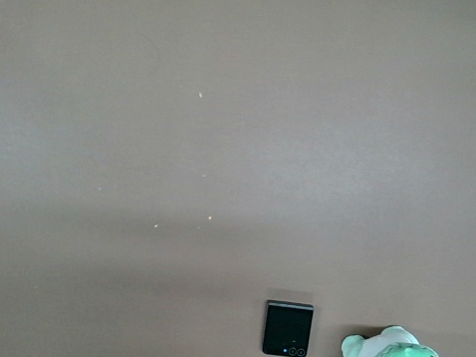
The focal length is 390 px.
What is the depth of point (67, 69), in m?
0.545
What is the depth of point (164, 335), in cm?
59.8
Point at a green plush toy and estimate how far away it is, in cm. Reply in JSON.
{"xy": [395, 349], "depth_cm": 47.4}
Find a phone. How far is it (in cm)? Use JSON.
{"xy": [289, 320], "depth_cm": 59.6}
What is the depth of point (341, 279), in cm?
59.9
